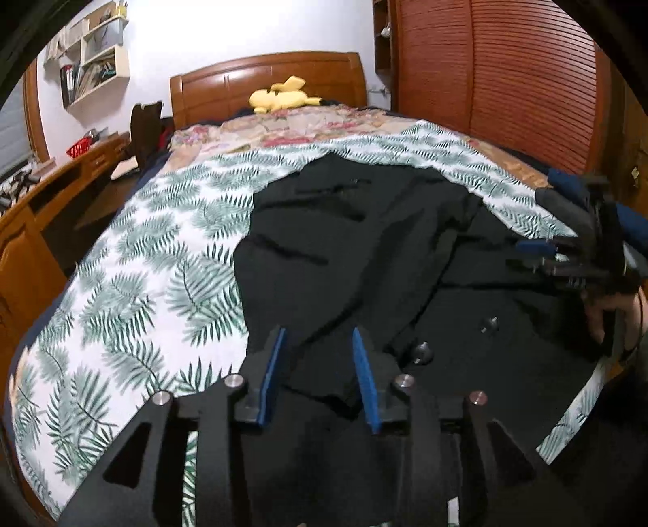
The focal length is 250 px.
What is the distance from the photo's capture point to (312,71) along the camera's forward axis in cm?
142.8

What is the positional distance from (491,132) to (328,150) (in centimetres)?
81.1

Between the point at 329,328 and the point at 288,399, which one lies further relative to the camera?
the point at 329,328

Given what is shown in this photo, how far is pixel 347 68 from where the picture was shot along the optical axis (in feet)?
4.90

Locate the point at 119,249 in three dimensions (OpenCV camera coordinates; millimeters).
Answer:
(-438, -44, 405)

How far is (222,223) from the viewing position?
43.0 cm

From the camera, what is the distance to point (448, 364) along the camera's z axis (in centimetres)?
19.4

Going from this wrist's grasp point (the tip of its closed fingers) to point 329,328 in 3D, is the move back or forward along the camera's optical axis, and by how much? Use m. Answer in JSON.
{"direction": "forward", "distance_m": 0.112}

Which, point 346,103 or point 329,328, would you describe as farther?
point 346,103

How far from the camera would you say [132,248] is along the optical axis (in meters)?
0.40

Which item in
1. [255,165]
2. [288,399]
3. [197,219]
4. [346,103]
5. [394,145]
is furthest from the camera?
[346,103]

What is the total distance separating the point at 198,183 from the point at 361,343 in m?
0.68

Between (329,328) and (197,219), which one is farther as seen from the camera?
(197,219)

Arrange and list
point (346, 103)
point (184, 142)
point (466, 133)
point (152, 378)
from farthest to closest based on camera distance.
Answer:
point (346, 103)
point (184, 142)
point (466, 133)
point (152, 378)

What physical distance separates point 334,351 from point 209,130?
1.54 meters

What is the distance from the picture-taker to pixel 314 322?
250mm

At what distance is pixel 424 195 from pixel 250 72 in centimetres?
170.0

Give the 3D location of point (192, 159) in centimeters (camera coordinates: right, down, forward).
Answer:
(-56.7, -48.0, 90.8)

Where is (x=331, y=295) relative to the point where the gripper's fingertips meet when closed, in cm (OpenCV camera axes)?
(1.1, -0.5, 14.8)

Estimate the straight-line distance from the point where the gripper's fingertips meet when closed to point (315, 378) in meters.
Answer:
0.09

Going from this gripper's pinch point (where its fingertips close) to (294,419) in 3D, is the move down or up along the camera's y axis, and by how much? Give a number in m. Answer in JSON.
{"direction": "down", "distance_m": 0.078}

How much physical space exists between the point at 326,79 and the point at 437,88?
87.4 cm

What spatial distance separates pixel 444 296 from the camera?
267mm

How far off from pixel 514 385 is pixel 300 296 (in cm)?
24.9

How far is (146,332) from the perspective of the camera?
252 mm

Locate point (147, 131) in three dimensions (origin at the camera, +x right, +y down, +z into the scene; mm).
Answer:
(-914, -725, 912)

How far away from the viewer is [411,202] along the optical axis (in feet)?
1.46
